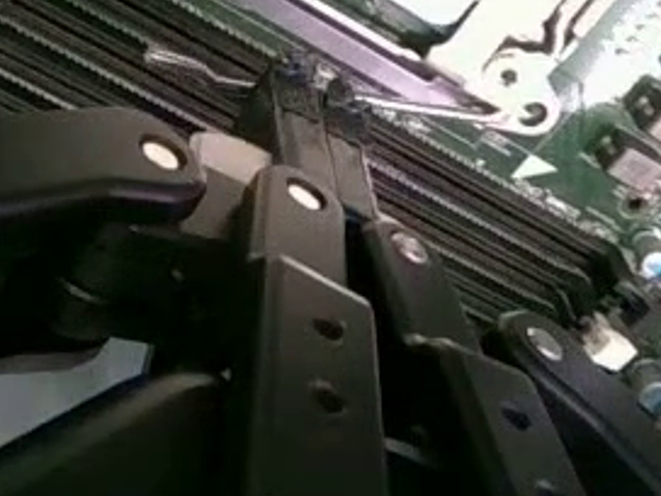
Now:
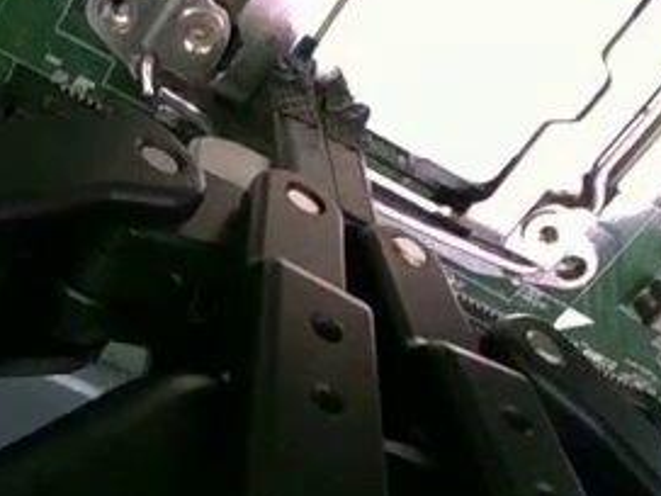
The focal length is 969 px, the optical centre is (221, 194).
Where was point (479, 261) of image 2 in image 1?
[444, 107]
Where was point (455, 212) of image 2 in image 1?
[419, 56]
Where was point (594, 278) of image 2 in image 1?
[556, 125]
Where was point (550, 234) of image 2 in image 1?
[510, 77]
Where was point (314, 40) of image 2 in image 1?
out of view
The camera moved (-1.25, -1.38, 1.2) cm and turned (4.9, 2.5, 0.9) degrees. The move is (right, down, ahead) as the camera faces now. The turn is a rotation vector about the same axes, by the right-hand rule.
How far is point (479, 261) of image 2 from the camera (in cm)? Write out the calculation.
Match in image 1: (444, 107)
Lens distortion: small
Without the rotation = (444, 107) rotated by (-4.9, -2.5, -0.9) degrees = (398, 187)
Parallax in x = 398 - 479 = -81 px
Pixels from centre = 398 - 221 = 177 px
Depth = (focal length × move right - pixels from centre × move ahead) / parallax = (969 × (-1.25) - 177 × 1.2) / (-81) = (-1211.25 - 212.4) / (-81) = -1423.65 / (-81) = 17.6 cm
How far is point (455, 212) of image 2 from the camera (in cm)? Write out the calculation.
Match in image 1: (419, 56)
Lens distortion: small
Without the rotation = (419, 56) rotated by (-4.9, -2.5, -0.9) degrees = (372, 138)
Parallax in x = 372 - 455 = -83 px
Pixels from centre = 372 - 221 = 151 px
Depth = (focal length × move right - pixels from centre × move ahead) / parallax = (969 × (-1.25) - 151 × 1.2) / (-83) = (-1211.25 - 181.2) / (-83) = -1392.45 / (-83) = 16.8 cm
